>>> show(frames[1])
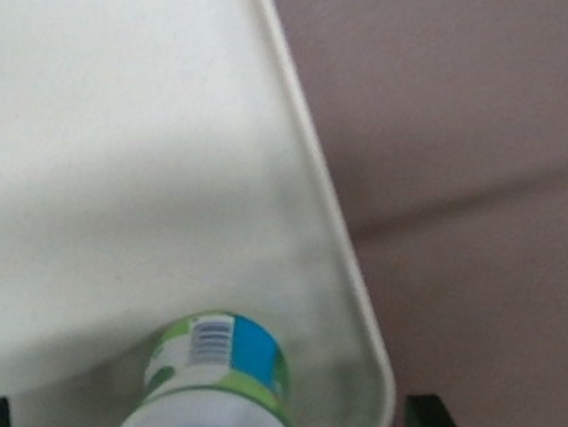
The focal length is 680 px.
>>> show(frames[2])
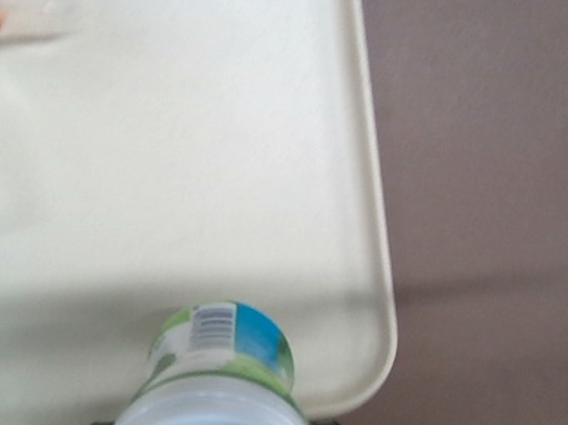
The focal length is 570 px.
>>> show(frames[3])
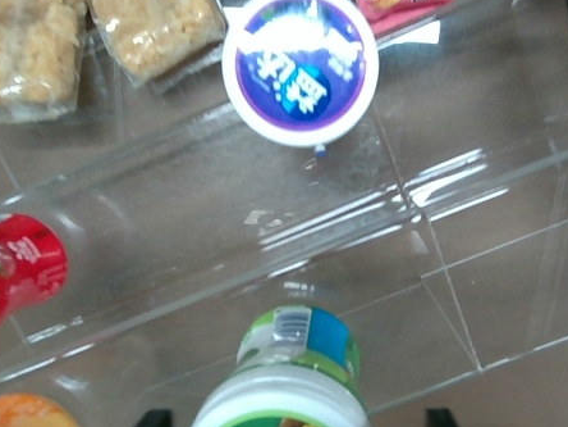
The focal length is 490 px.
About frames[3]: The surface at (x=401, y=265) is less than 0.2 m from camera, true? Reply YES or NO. NO
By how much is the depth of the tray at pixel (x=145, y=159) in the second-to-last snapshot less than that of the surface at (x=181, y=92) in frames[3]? 0.091 m
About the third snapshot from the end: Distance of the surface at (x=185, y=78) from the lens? 0.218 m
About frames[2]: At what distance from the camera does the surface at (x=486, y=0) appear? 0.271 m
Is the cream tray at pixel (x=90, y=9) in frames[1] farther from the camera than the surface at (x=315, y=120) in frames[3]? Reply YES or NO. YES
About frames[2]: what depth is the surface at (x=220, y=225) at 0.262 m
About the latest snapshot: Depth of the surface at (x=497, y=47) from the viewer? 0.324 m
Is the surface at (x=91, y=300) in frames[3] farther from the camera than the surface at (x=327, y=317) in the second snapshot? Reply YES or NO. YES
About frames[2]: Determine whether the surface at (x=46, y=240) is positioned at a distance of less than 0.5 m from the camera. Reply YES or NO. YES
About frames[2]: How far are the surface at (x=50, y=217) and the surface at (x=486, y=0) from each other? 0.222 m
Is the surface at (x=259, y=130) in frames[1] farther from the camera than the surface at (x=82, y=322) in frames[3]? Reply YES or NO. NO
